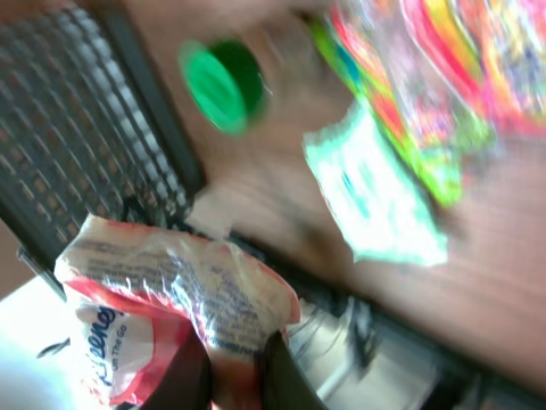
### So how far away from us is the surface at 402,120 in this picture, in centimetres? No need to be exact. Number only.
24

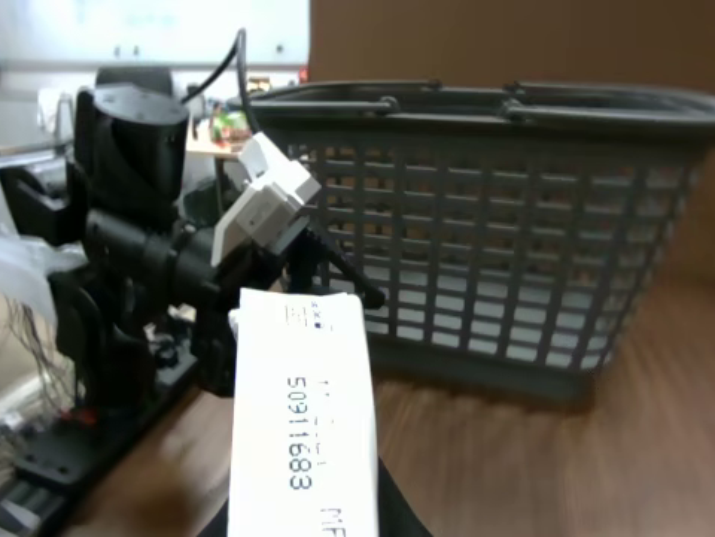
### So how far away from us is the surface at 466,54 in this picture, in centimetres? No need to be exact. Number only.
79

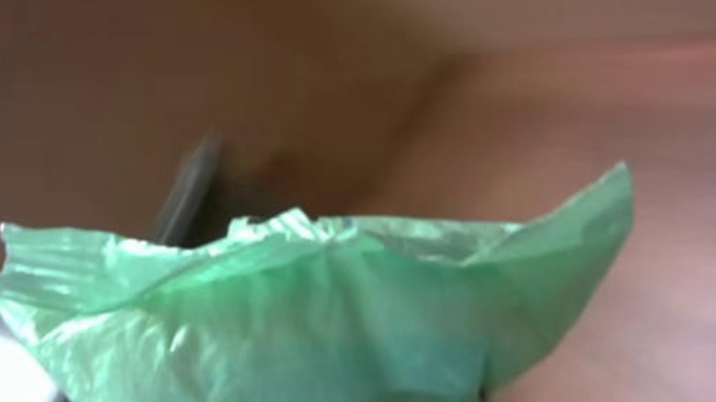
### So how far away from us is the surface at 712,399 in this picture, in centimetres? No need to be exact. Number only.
27

